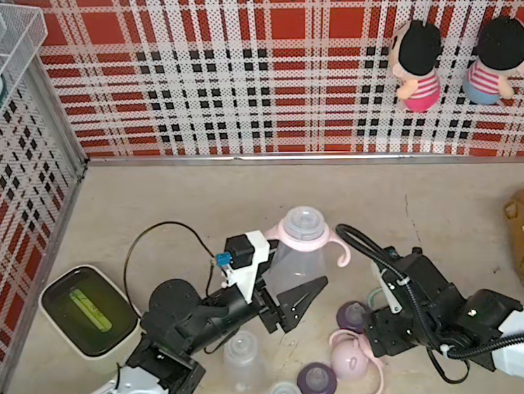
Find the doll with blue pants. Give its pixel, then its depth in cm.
(505, 45), 93.7 cm
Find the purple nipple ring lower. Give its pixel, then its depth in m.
(317, 380), 0.875 m
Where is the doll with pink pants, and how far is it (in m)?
(415, 55), 0.965 m
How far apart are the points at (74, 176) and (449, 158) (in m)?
0.929
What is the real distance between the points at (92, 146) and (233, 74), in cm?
41.7
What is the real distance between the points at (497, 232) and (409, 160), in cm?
30.2
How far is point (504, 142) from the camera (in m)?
1.254
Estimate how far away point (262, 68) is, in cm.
110.0
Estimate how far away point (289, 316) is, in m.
0.663
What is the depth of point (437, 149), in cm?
127.9
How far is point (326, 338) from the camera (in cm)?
93.6
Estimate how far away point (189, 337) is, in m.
0.624
